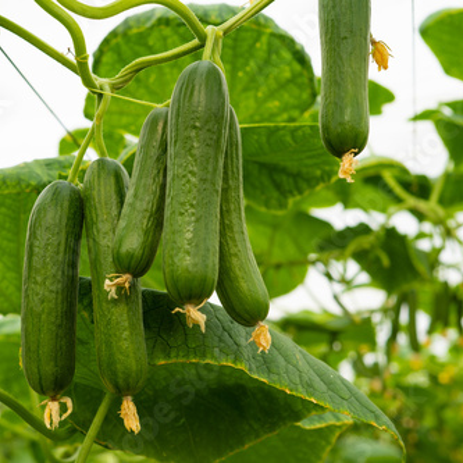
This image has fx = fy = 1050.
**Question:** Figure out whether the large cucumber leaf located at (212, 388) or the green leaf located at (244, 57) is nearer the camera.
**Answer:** large cucumber leaf

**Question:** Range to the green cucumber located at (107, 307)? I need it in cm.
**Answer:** 55

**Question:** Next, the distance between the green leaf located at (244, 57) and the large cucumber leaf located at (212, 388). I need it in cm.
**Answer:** 29

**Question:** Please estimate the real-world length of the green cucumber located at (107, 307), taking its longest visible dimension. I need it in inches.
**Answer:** 6

